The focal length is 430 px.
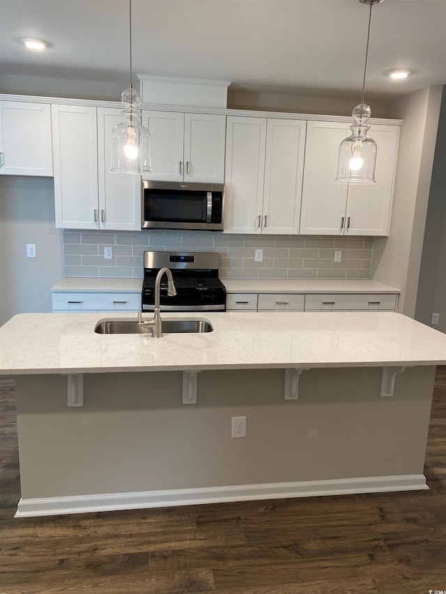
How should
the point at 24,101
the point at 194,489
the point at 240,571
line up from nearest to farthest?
the point at 240,571
the point at 194,489
the point at 24,101

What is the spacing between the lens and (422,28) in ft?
7.95

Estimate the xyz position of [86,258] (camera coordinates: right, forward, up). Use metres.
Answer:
(-1.27, 3.96, 0.36)

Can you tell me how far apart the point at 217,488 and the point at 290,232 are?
2.40 meters

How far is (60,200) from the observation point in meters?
3.57

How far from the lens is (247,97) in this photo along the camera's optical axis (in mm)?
3889

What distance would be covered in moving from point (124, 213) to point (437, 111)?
2.76 meters

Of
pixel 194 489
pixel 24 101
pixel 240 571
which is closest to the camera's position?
pixel 240 571

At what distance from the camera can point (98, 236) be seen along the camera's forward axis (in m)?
3.93

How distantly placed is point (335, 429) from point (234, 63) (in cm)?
261

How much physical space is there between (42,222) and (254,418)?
2.78 meters

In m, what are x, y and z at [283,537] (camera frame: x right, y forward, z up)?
(0.28, 1.99, -1.13)

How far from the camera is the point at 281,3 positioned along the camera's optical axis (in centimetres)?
219

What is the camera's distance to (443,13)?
2234mm

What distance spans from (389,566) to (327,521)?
337 millimetres

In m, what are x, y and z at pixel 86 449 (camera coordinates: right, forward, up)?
(-0.68, 2.10, -0.75)

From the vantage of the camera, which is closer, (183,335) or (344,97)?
(183,335)

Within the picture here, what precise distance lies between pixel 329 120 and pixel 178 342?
2693 millimetres

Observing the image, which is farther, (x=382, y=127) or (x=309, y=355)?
(x=382, y=127)

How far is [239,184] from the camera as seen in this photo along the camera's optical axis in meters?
3.73

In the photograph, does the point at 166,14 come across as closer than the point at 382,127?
Yes

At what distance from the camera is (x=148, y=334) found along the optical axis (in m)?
2.21

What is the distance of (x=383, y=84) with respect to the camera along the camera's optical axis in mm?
3500
